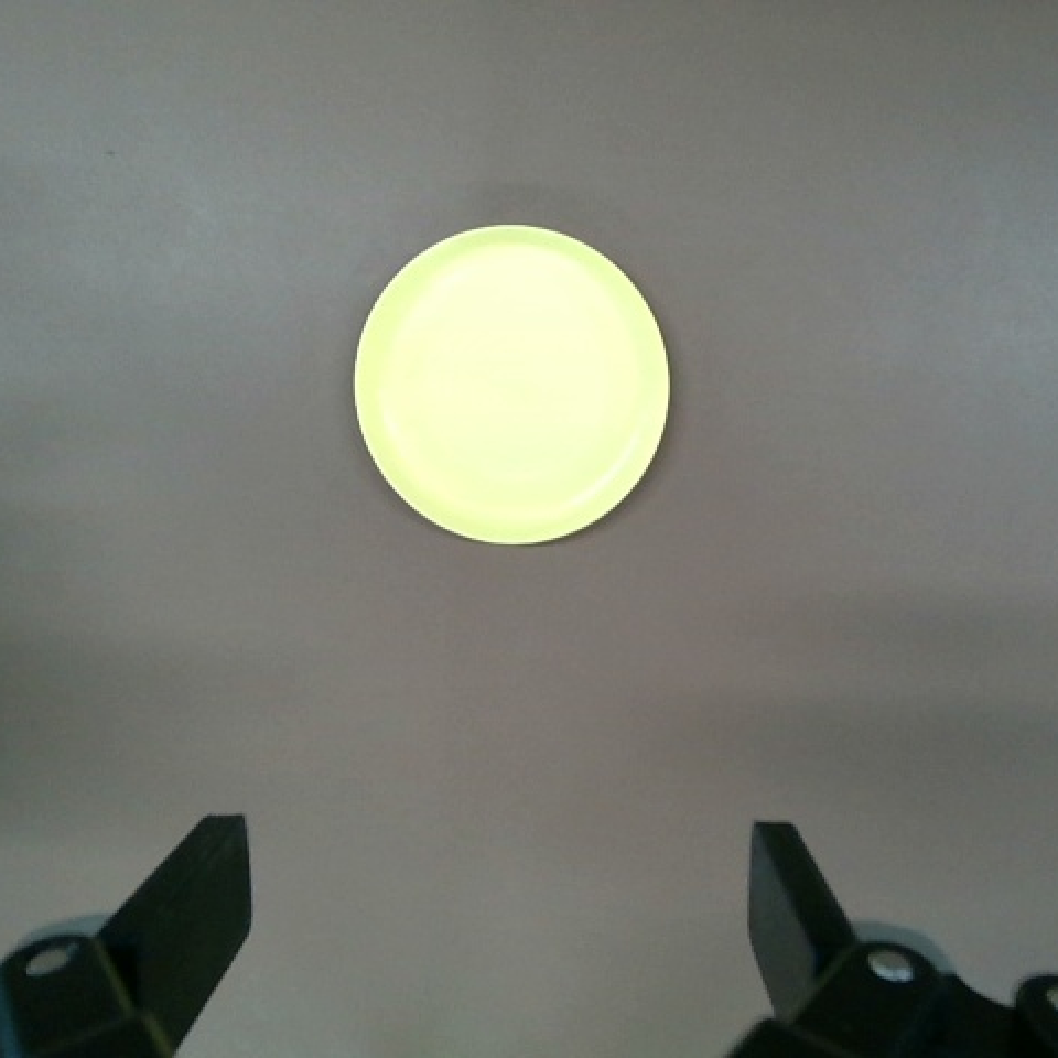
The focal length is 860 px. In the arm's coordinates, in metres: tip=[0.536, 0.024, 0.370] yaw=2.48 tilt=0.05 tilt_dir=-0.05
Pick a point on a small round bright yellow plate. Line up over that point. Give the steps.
Small round bright yellow plate: at (512, 362)
Going straight down, the gripper lands at: (567, 541)
Gap right in the picture ≈ -0.030 m
Gap up in the picture ≈ 0.110 m
Picture right, in the arm's axes = (cos(yaw), sin(yaw)) = (cos(2.48), sin(2.48)) = (-0.789, 0.614)
Picture up, in the arm's axes = (-sin(yaw), cos(yaw)) = (-0.614, -0.789)
Move = gap right * picture right + gap up * picture up = -0.030 * (-0.789, 0.614) + 0.110 * (-0.614, -0.789) = (-0.044, -0.105) m
Goal = tip + move = (0.536, 0.024) + (-0.044, -0.105) = (0.492, -0.081) m
Length of the move = sqrt((-0.044)^2 + (-0.105)^2) = 0.114 m
Already lined up (within 0.02 m)? 0.114 >= 0.02, so no
